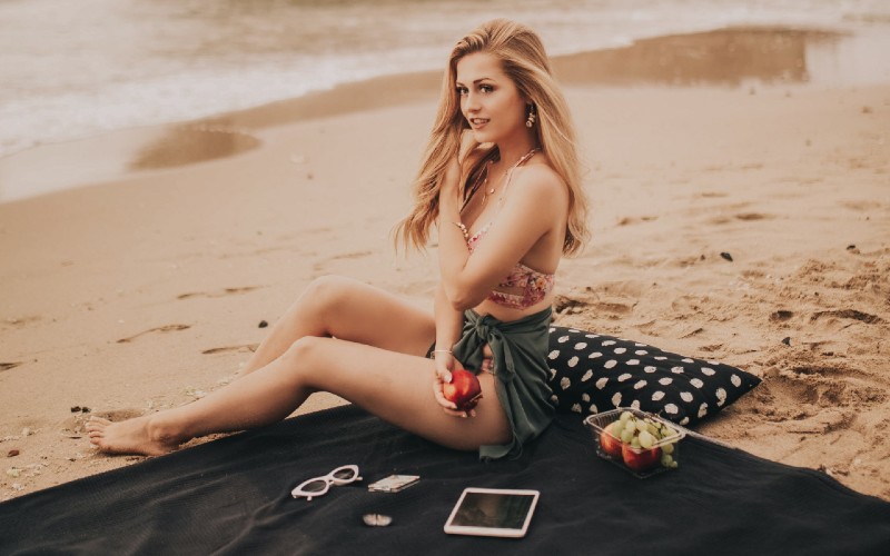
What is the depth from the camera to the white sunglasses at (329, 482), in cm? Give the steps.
Edge pixels: (291, 497), (359, 469)
Physical size parallel to the image plane ≈ 30.3 cm
Size in the image = √((359 − 291)² + (497 − 469)²) = 74 px
Focal length ≈ 820 px
Depth = focal length × physical size ÷ size in the image = 820 × 30.3 ÷ 74 = 335.8 cm
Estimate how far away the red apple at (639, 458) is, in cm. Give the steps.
Edge pixels: (621, 455), (661, 458)
Physical size parallel to the image plane ≈ 15.6 cm
Size in the image = √((661 − 621)² + (458 − 455)²) = 40 px
Depth = focal length × physical size ÷ size in the image = 820 × 15.6 ÷ 40 = 319.8 cm
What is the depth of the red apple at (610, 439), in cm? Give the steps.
Edge pixels: (608, 423), (618, 456)
Physical size parallel to the image plane ≈ 14.0 cm
Size in the image = √((618 − 608)² + (456 − 423)²) = 34 px
Depth = focal length × physical size ÷ size in the image = 820 × 14.0 ÷ 34 = 337.6 cm
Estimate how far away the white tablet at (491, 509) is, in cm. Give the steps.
Edge pixels: (451, 511), (534, 515)
Physical size parallel to the image plane ≈ 30.7 cm
Size in the image = √((534 − 451)² + (515 − 511)²) = 83 px
Depth = focal length × physical size ÷ size in the image = 820 × 30.7 ÷ 83 = 303.3 cm
